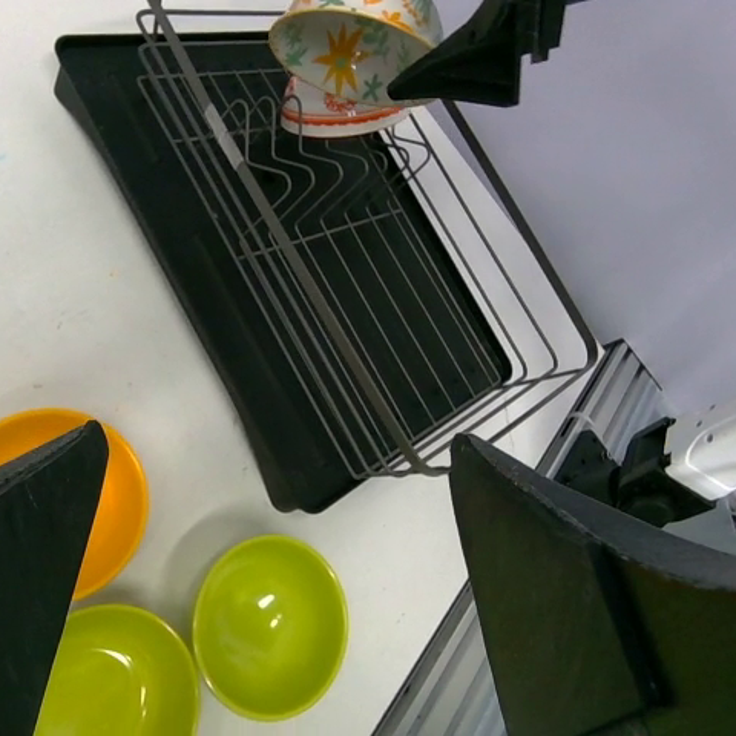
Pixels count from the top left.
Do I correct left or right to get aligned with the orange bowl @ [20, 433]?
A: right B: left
B
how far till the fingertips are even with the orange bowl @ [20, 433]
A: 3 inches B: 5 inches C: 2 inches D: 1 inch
B
